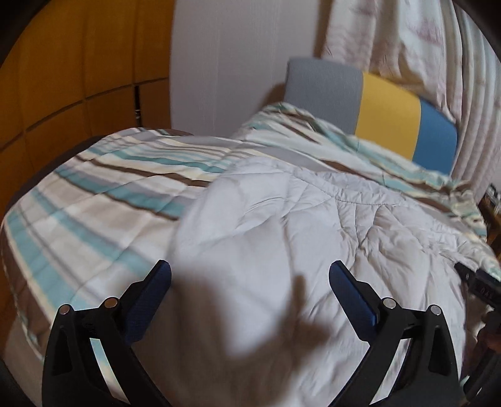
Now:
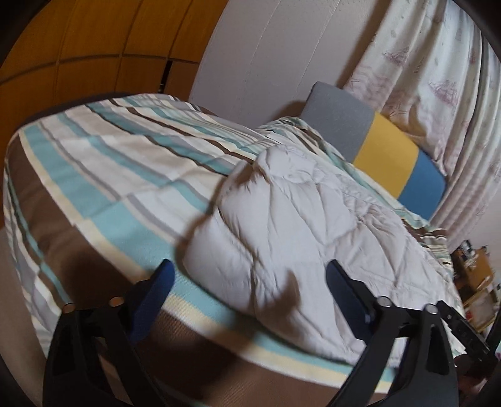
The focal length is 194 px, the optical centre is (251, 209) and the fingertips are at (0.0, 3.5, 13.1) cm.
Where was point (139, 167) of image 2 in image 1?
[97, 238]
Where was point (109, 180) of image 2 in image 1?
[72, 263]
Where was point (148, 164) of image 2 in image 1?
[105, 231]
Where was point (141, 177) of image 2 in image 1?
[97, 252]
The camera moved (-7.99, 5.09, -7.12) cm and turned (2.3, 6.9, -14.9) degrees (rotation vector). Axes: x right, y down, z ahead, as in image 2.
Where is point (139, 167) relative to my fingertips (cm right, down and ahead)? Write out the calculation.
Match in image 1: (97, 238)
Lens distortion: too large to triangulate
Depth ~ 25.0 cm
Right of the camera ~ -16.6 cm
Down from the camera ~ -6.2 cm
From the fingertips = (right, down, depth) - fingertips = (-16.6, -6.2, 25.0) - (0.0, 3.5, 13.1) = (-16.6, -9.7, 11.9) cm
Would closing now pinch that exact spot? no
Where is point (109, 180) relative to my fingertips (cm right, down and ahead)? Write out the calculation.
Match in image 1: (72, 263)
Lens distortion: too large to triangulate
Depth ~ 20.6 cm
Right of the camera ~ -18.9 cm
Down from the camera ~ -3.8 cm
From the fingertips = (right, down, depth) - fingertips = (-18.9, -3.8, 20.6) - (0.0, 3.5, 13.1) = (-18.9, -7.3, 7.5) cm
Would closing now pinch that exact spot? no
